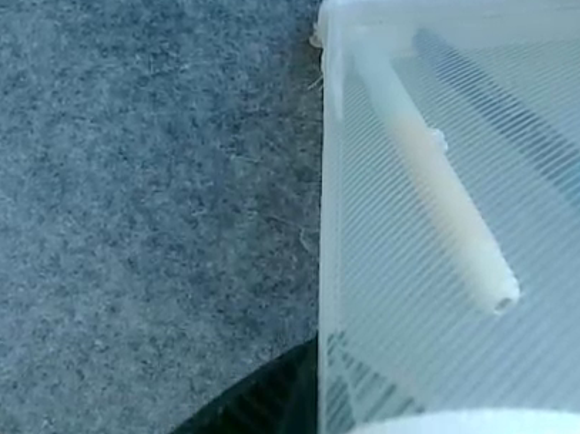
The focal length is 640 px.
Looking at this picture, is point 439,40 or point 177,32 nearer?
point 439,40

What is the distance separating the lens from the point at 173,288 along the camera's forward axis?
25.5 centimetres

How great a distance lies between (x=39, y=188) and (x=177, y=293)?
66 mm

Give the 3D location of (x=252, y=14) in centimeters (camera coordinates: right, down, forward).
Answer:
(-1.3, -7.3, 24.3)

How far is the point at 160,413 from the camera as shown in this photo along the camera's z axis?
10.19 inches

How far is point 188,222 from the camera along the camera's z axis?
9.94 inches

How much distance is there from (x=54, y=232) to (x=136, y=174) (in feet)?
0.130

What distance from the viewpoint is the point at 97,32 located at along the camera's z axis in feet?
0.823

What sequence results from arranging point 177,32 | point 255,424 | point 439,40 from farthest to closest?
point 177,32, point 439,40, point 255,424

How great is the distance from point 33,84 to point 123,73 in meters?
0.034

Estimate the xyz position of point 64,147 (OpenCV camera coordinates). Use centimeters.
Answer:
(-8.5, -2.6, 25.6)

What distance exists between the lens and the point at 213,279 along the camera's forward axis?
25.3 centimetres

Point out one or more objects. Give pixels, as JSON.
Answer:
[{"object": "white pen", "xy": [438, 195]}, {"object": "translucent white mesh pouch", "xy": [545, 323]}]

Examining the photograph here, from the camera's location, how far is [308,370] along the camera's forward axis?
12.8 cm

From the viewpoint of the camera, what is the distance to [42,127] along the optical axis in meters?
0.256

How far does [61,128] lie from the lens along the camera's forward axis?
0.255 metres

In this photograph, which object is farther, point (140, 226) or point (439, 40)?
point (140, 226)

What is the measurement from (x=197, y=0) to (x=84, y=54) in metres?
0.047
